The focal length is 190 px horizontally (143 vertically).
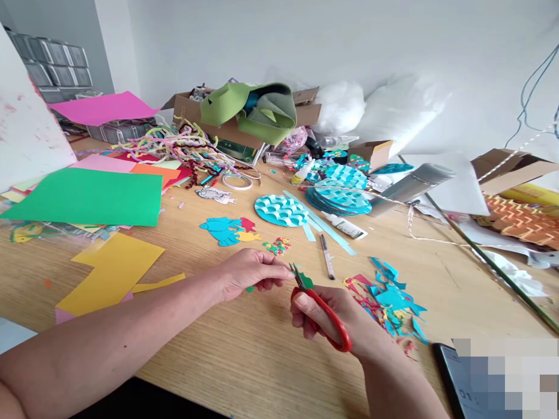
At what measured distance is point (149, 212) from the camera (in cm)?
31.5

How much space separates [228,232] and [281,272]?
0.586 ft

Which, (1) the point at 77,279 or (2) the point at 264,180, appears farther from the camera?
(2) the point at 264,180

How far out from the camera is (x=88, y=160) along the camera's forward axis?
352mm

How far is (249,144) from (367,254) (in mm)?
489

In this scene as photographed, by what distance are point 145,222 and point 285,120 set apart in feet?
1.405

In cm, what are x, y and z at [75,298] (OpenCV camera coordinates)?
(-26.3, 15.9, 18.0)

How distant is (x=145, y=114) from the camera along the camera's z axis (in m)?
0.515

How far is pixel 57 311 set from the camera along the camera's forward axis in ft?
0.533

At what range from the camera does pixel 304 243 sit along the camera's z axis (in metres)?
0.443

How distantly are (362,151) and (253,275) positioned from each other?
0.765 m

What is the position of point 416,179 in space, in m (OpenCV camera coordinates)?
(0.305, -0.092, 0.562)

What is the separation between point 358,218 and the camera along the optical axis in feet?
2.066

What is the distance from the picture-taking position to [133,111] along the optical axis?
19.58 inches

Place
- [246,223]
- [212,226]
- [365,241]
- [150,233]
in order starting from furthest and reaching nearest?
[365,241] → [246,223] → [212,226] → [150,233]

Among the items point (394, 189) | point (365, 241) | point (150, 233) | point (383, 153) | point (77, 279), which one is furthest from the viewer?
point (383, 153)

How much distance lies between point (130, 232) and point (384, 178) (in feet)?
2.864

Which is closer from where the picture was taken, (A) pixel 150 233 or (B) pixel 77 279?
(B) pixel 77 279

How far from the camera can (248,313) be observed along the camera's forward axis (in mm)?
274

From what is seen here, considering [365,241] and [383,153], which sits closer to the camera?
[365,241]

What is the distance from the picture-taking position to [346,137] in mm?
937

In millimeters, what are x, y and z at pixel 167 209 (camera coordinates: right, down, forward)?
(-236, 1, 354)

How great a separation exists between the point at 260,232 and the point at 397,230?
424mm
